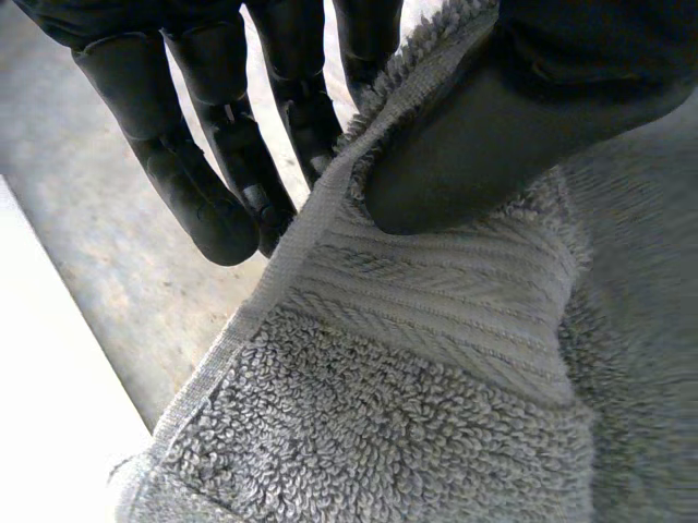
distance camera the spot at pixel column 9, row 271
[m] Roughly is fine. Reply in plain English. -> Judging by eye, the spot at pixel column 9, row 271 is 0.69 m from the camera.
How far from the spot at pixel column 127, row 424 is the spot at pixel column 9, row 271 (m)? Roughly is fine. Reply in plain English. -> The actual distance between the spot at pixel column 9, row 271 and the spot at pixel column 127, row 424 is close to 0.33 m.
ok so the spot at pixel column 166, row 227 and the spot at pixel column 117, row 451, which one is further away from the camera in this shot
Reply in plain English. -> Between the spot at pixel column 166, row 227 and the spot at pixel column 117, row 451, the object deeper in the scene is the spot at pixel column 166, row 227.
